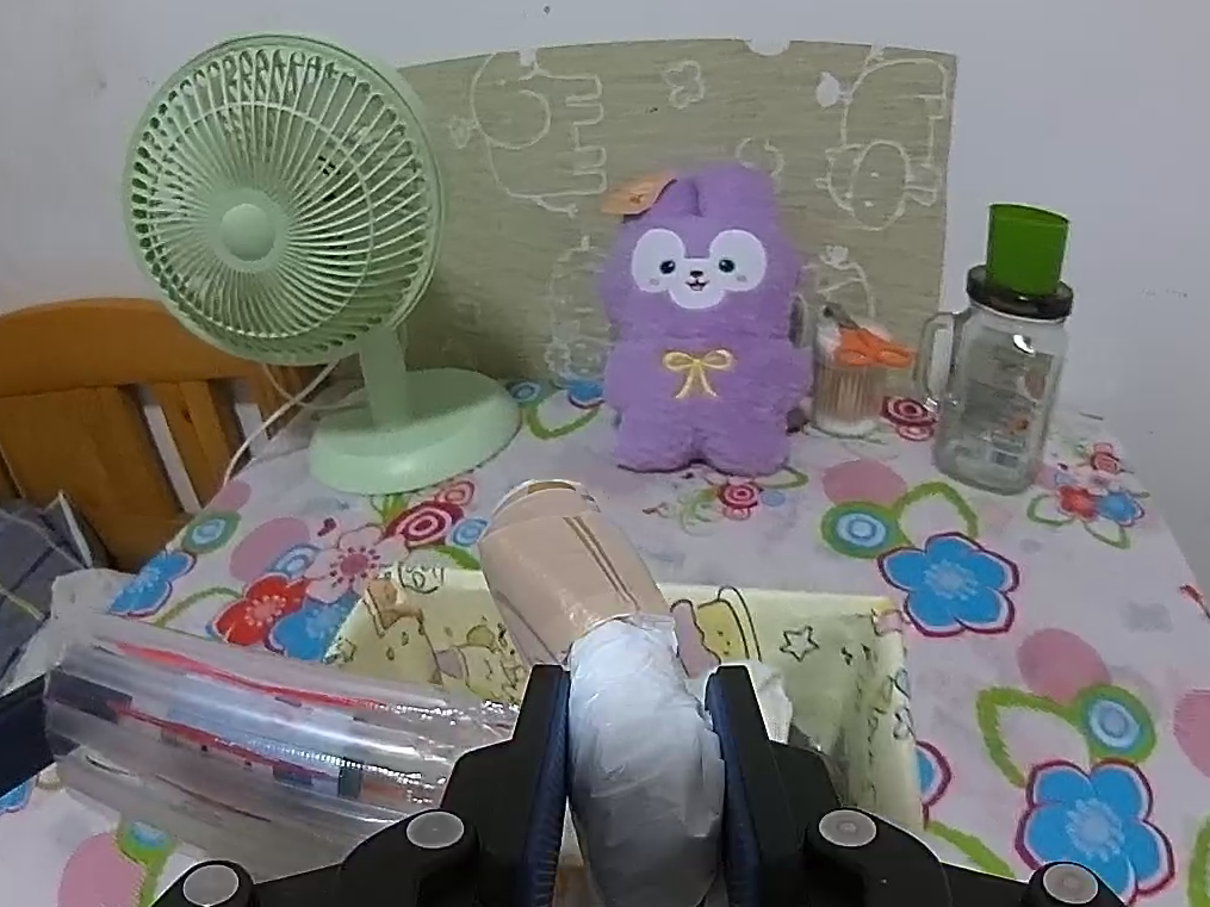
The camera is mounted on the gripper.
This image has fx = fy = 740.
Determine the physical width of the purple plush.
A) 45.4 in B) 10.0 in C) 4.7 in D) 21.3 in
C) 4.7 in

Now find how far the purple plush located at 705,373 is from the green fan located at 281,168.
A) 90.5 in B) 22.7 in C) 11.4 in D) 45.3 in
C) 11.4 in

